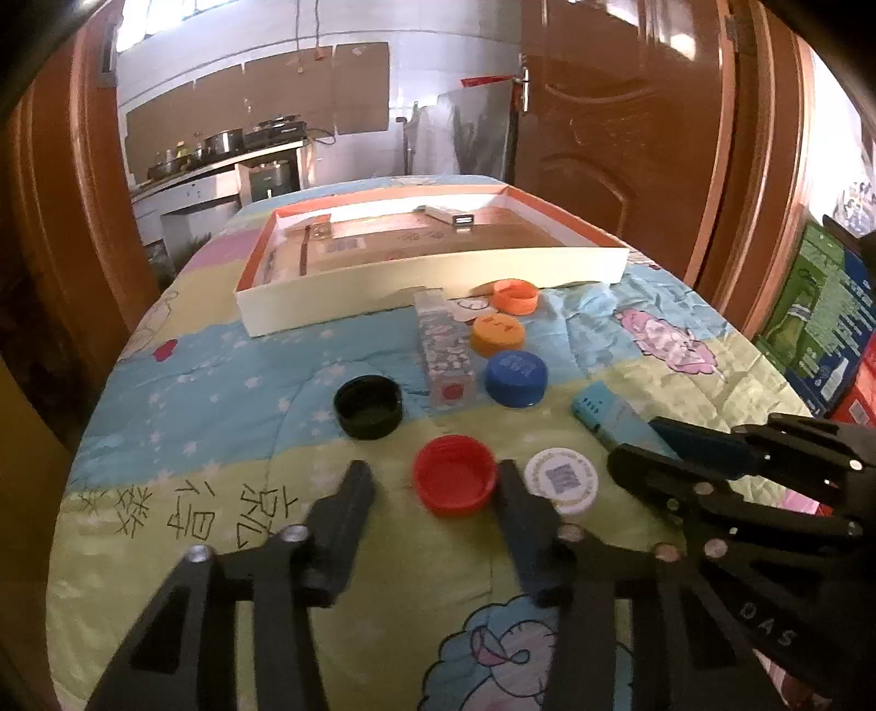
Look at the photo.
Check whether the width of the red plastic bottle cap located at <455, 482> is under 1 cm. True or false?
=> false
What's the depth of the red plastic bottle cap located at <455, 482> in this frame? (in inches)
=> 4.6 in
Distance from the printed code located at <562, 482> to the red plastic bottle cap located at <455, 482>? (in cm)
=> 3.9 cm
